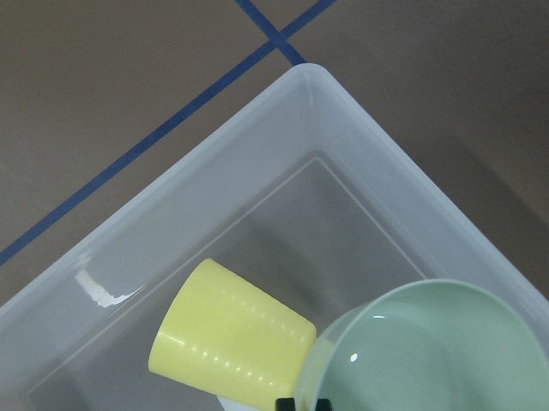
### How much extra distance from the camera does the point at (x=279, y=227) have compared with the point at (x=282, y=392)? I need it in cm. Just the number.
7.1

